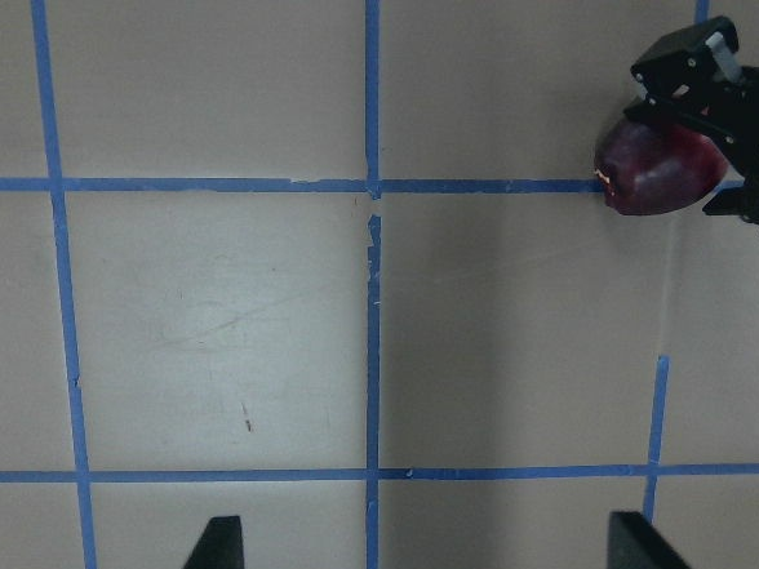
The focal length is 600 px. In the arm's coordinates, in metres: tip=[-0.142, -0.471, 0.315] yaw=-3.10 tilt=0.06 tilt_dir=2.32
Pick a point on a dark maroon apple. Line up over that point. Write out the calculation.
Dark maroon apple: at (660, 167)
Going straight down, the gripper lands at: (377, 321)
Offset right in the image ≈ 0.193 m
Offset up in the image ≈ 0.110 m
Image right, in the arm's axes = (cos(yaw), sin(yaw)) = (cos(-3.10), sin(-3.10)) = (-0.999, -0.042)
Image up, in the arm's axes = (-sin(yaw), cos(yaw)) = (0.042, -0.999)
Move = offset right · image right + offset up · image up = 0.193 · (-0.999, -0.042) + 0.110 · (0.042, -0.999) = (-0.188, -0.118) m
New position = tip + move = (-0.142, -0.471) + (-0.188, -0.118) = (-0.330, -0.589) m
Distance to move = √((-0.188)² + (-0.118)²) = 0.222 m
Lined up before the move (within 0.02 m)? 0.222 ≥ 0.02, so no
